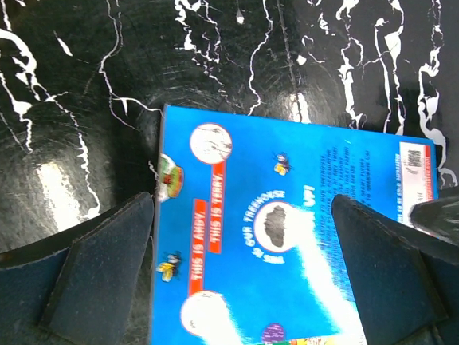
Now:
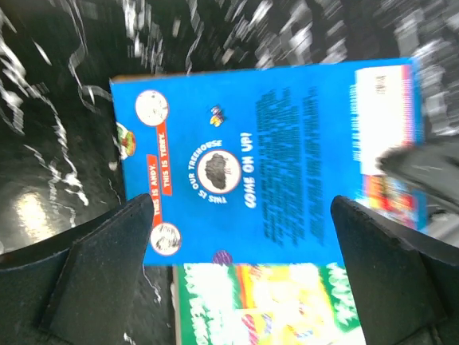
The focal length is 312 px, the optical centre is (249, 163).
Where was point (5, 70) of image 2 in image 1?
[13, 67]
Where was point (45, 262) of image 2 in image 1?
on the gripper
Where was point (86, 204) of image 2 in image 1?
hidden
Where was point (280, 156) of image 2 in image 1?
hidden
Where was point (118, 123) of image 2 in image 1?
[163, 154]
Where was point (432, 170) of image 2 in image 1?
out of view
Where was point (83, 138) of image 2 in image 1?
[111, 162]
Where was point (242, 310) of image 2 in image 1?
out of view
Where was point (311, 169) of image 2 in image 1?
hidden
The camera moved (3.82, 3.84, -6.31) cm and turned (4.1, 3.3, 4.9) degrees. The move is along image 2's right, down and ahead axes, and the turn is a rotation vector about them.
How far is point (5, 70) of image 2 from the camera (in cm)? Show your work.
In image 1: (13, 67)
Lens distortion: small
With the camera's turn undone = (13, 67) rotated by (-4.1, -3.3, -4.9) degrees = (-19, 109)
Parallax in y = 109 - 70 = 39 px
Pixels from centre = 109 - 163 = -54 px
Depth = (focal length · move down - pixels from centre · move ahead) / parallax = (312 · 3.84 - (-54) · (-6.31)) / 39 = (1198.08 - 340.74) / 39 = 857.34 / 39 = 22.0 cm
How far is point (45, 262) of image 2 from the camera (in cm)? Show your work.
In image 1: it moves with the camera, so can't triangulate
Depth ≈ 7.1 cm
